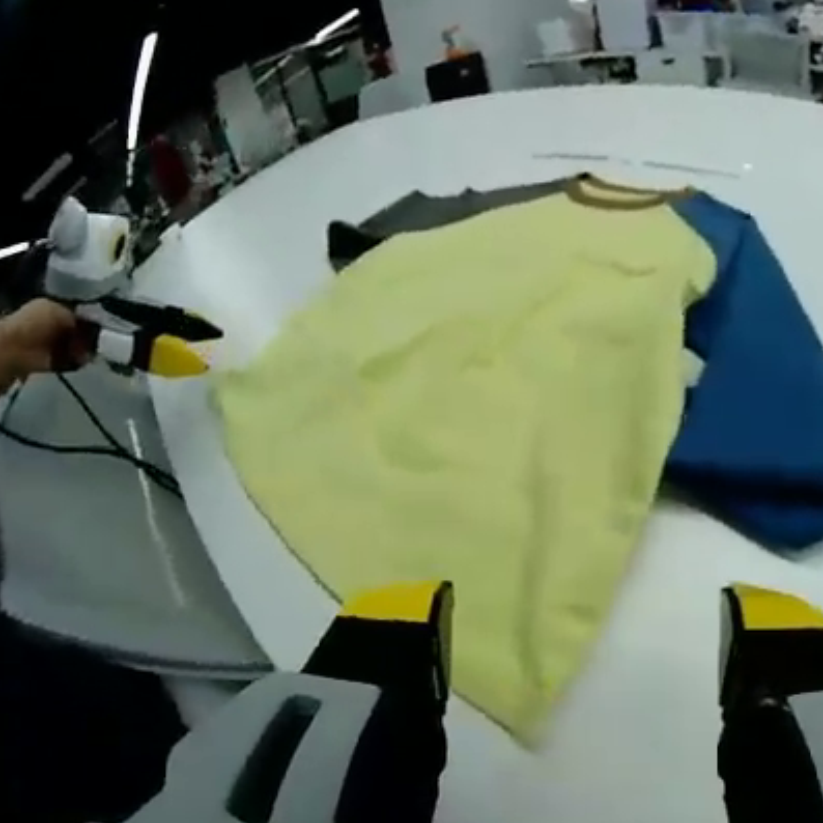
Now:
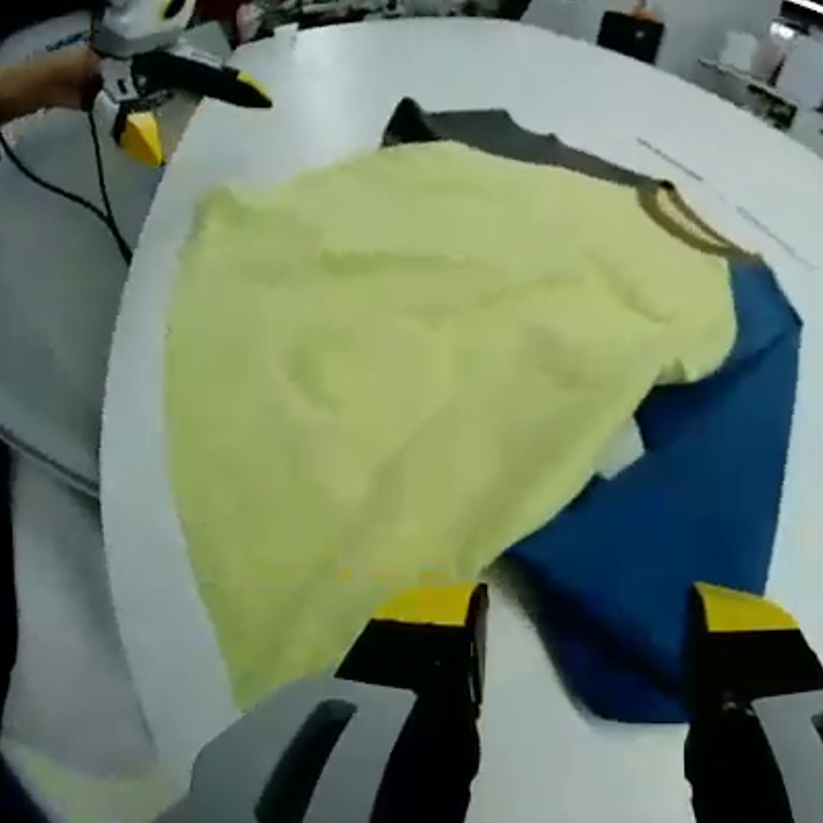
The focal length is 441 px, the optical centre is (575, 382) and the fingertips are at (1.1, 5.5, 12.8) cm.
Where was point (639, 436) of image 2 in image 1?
[693, 352]
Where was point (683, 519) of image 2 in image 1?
[763, 383]
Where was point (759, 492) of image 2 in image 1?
[802, 344]
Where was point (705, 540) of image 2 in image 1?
[791, 392]
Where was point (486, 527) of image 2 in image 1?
[638, 466]
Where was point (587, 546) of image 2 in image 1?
[721, 437]
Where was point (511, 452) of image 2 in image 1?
[620, 407]
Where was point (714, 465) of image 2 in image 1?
[757, 340]
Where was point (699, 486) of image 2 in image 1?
[758, 358]
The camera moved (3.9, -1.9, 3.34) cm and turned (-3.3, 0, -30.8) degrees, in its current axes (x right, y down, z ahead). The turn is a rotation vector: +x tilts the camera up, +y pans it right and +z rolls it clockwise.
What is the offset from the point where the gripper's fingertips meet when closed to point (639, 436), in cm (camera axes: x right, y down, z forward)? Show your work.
In image 1: (693, 352)
Lens distortion: small
Corrected for the turn = (693, 352) rotated by (3.3, 0, 30.8) degrees = (699, 392)
Parallax in x = 699 - 639 = 60 px
Pixels from centre = 699 - 575 = 124 px
Depth = (focal length × move right - pixels from centre × move ahead) / parallax = (441 × 3.9 - 124 × 3.34) / 60 = (1719.9 - 414.16) / 60 = 1305.74 / 60 = 21.8 cm
Right of the camera = (x - centre x) × depth / focal length = (639 - 575) × 21.8 / 441 = 3.2 cm
Down from the camera = (y - centre y) × depth / focal length = (436 - 382) × 21.8 / 441 = 2.7 cm
Offset = (right, down, depth) - fingertips = (3.2, 2.7, 21.8) - (1.1, 5.5, 12.8) = (2.1, -2.8, 9.0) cm
If I closed now, would that point be between the fingertips? no
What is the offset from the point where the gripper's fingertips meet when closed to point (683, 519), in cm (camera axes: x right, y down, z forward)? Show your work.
In image 1: (763, 383)
Lens distortion: small
Corrected for the turn = (763, 383) rotated by (3.3, 0, 30.8) degrees = (742, 455)
Parallax in y = 455 - 519 = -64 px
Pixels from centre = 455 - 382 = 73 px
Depth = (focal length × move down - pixels from centre × move ahead) / parallax = (441 × (-1.9) - 73 × 3.34) / (-64) = (-837.9 - 243.82) / (-64) = -1081.72 / (-64) = 16.9 cm
Right of the camera ≈ 4.4 cm
Down from the camera ≈ 5.5 cm
Offset = (right, down, depth) - fingertips = (4.4, 5.5, 16.9) - (1.1, 5.5, 12.8) = (3.3, 0.0, 4.1) cm
If I closed now, would that point be between the fingertips? no
